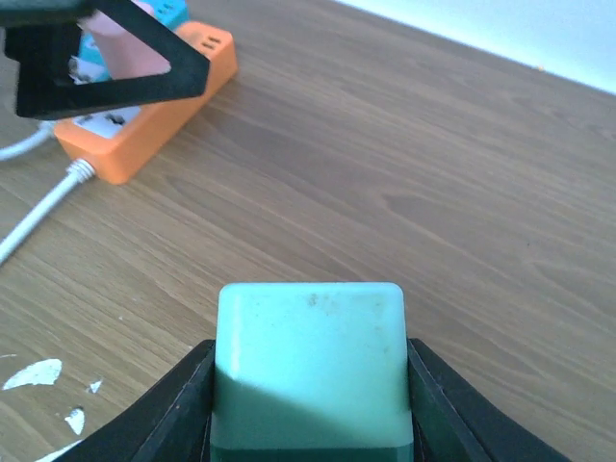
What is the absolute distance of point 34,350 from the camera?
0.202m

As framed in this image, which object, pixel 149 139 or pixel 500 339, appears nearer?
pixel 500 339

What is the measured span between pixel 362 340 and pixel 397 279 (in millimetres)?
169

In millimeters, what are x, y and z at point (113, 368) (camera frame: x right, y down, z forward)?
(-106, 73, 200)

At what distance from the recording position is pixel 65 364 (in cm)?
20.0

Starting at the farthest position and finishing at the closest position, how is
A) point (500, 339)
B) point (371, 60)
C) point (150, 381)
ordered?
point (371, 60), point (500, 339), point (150, 381)

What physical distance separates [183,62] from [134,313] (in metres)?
0.143

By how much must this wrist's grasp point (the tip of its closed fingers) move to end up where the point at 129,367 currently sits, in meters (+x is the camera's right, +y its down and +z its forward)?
(-0.098, 0.040, 0.106)

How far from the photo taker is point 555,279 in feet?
0.802

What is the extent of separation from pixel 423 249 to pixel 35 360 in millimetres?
236

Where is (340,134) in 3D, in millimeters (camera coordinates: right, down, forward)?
(25, -79, 303)

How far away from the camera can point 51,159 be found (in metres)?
0.273

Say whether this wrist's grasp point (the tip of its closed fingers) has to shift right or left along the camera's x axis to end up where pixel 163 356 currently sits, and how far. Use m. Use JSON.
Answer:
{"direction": "left", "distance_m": 0.081}

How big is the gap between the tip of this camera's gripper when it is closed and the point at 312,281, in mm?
139

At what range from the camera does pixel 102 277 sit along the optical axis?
22.8 cm

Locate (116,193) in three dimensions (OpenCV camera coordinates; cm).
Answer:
(-13.4, -2.7, 26.0)

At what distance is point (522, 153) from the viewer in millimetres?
304

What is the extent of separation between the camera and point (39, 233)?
0.241 m

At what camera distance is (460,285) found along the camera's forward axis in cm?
23.8

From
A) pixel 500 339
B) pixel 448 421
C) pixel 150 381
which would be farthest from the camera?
pixel 500 339

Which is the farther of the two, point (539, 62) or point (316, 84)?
point (539, 62)

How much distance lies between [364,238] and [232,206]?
0.093 m

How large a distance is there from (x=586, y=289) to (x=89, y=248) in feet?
1.052

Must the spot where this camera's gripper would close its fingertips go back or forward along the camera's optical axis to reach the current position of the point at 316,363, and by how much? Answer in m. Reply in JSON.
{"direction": "back", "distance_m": 0.021}

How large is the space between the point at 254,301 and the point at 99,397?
16.7 centimetres

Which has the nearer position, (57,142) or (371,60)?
(57,142)

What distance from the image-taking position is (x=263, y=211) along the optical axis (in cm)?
26.0
